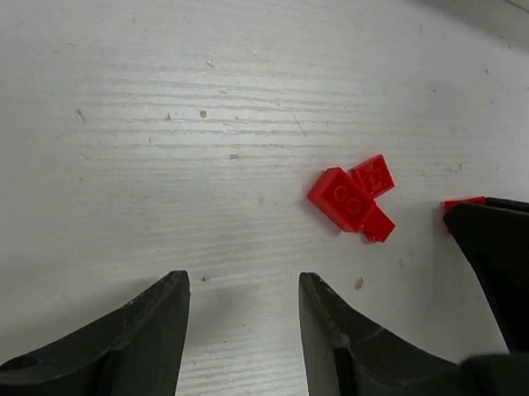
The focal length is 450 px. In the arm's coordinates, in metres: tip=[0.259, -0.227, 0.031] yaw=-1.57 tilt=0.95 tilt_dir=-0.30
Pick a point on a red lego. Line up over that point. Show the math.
Red lego: pixel (372, 174)
Going straight down, the gripper lands at: (225, 274)
Gap right in the picture ≈ 0.067 m
Gap up in the picture ≈ 0.041 m
Picture right, in the arm's axes = (cos(yaw), sin(yaw)) = (cos(-1.57), sin(-1.57)) = (0.001, -1.000)
Picture up, in the arm's axes = (-sin(yaw), cos(yaw)) = (1.000, 0.001)
Move = gap right × picture right + gap up × picture up = 0.067 × (0.001, -1.000) + 0.041 × (1.000, 0.001) = (0.041, -0.067) m
Target = tip + move = (0.259, -0.227) + (0.041, -0.067) = (0.300, -0.294) m
Distance to move = √(0.041² + (-0.067)²) = 0.079 m
Lined up to begin with (within 0.02 m)? 0.079 ≥ 0.02, so no
